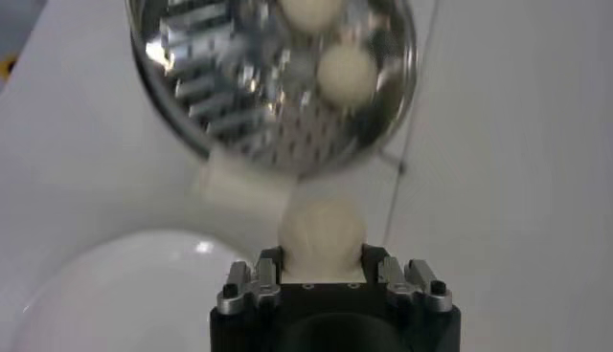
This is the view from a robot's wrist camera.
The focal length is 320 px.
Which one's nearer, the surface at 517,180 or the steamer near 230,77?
The steamer near 230,77
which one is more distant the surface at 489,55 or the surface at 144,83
The surface at 489,55
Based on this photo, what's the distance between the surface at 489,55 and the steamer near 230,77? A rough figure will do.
69 cm
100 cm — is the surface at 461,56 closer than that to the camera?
Yes
